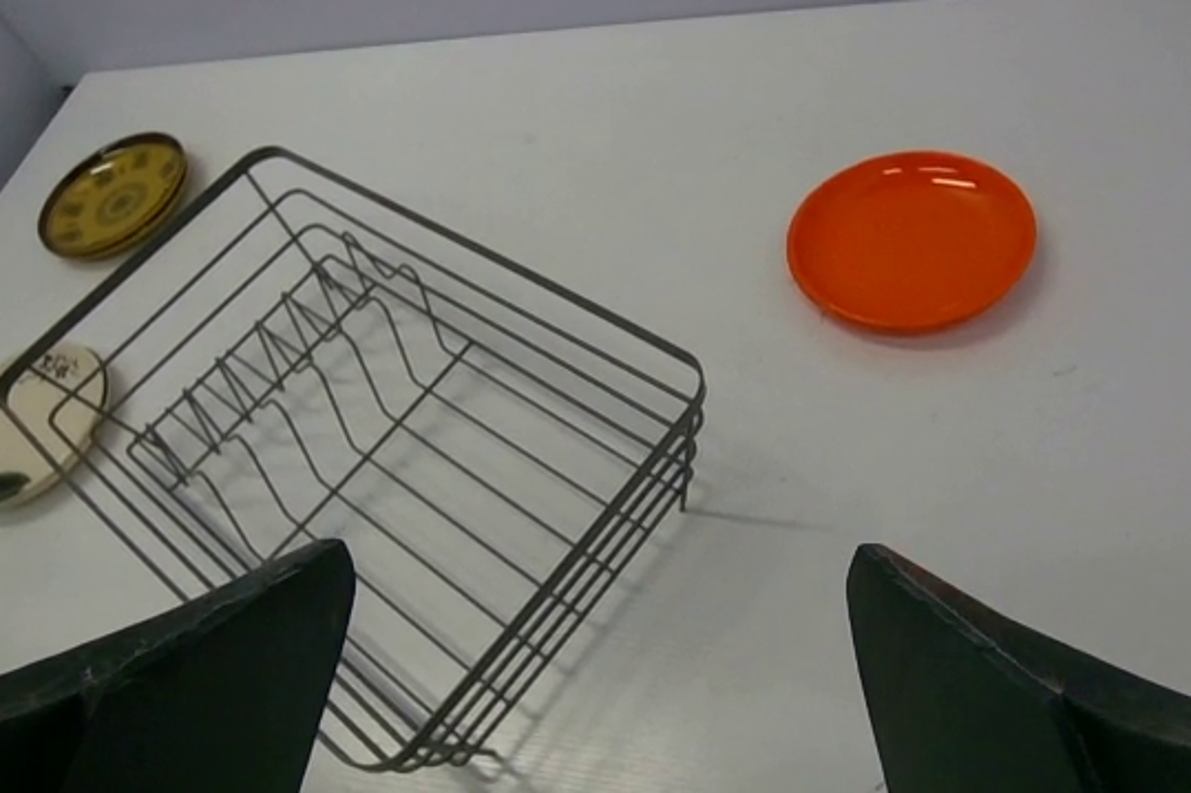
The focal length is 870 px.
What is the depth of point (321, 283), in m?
0.680
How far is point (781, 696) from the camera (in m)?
0.454
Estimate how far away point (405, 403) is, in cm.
60.7
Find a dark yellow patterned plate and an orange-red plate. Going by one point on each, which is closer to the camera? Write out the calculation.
Dark yellow patterned plate: at (113, 193), depth ≈ 80.8 cm
Orange-red plate: at (913, 239), depth ≈ 57.4 cm
Depths: 57.4 < 80.8
Answer: orange-red plate
